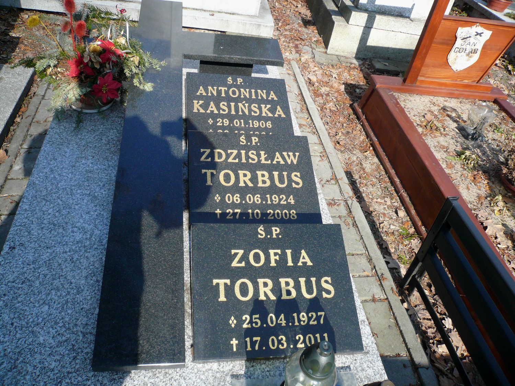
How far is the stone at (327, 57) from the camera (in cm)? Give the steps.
Edges: (313, 55), (339, 62)
Physical size ~ 18.9 cm
Apparent size = sqrt((339 - 313)**2 + (62 - 55)**2) = 27 px
Focal length ~ 420 px
Depth = focal length * physical size / apparent size = 420 * 18.9 / 27 = 294.0 cm
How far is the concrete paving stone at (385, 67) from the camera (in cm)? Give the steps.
Edges: (371, 64), (403, 68)
Physical size ~ 22.9 cm
Apparent size = sqrt((403 - 371)**2 + (68 - 64)**2) = 32 px
Depth = focal length * physical size / apparent size = 420 * 22.9 / 32 = 300.6 cm
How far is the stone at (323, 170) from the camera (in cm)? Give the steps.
Edges: (317, 156), (327, 180)
Physical size ~ 12.7 cm
Apparent size = sqrt((327 - 317)**2 + (180 - 156)**2) = 26 px
Depth = focal length * physical size / apparent size = 420 * 12.7 / 26 = 205.2 cm
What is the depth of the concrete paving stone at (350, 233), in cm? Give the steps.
Edges: (341, 217), (357, 253)
Physical size ~ 16.5 cm
Apparent size = sqrt((357 - 341)**2 + (253 - 217)**2) = 39 px
Depth = focal length * physical size / apparent size = 420 * 16.5 / 39 = 177.7 cm
